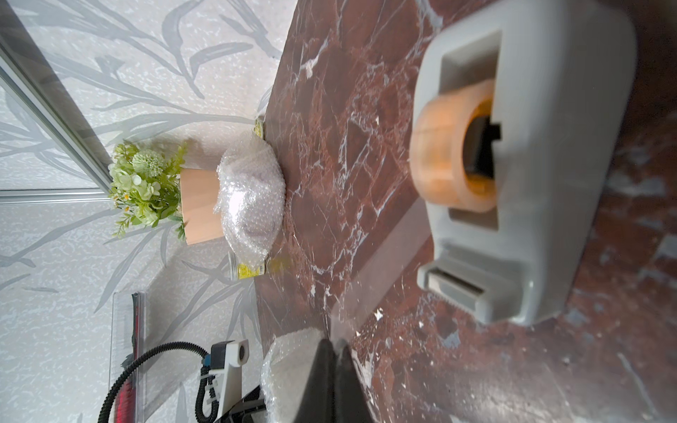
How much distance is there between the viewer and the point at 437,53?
97 millimetres

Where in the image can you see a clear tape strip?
(384,264)

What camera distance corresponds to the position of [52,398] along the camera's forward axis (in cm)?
62.4

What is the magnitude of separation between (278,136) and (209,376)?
0.39m

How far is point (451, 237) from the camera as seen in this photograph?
119 millimetres

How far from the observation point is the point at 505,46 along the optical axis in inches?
2.93

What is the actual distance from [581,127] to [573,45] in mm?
24

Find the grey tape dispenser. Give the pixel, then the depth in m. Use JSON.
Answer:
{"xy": [530, 183], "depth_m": 0.079}

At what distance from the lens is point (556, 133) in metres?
0.07

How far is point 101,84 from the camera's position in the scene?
436 millimetres

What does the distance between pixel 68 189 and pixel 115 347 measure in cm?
46.1

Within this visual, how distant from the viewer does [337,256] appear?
0.941 ft

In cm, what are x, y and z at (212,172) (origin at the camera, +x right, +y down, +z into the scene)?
(-32.7, -10.5, 66.0)

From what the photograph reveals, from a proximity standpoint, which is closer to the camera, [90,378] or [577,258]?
[577,258]

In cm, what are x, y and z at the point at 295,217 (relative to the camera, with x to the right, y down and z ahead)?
(-6.1, 0.7, 41.0)

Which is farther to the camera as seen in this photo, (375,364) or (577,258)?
(375,364)

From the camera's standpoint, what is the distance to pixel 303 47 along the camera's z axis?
0.33 metres

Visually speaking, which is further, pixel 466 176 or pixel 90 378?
pixel 90 378
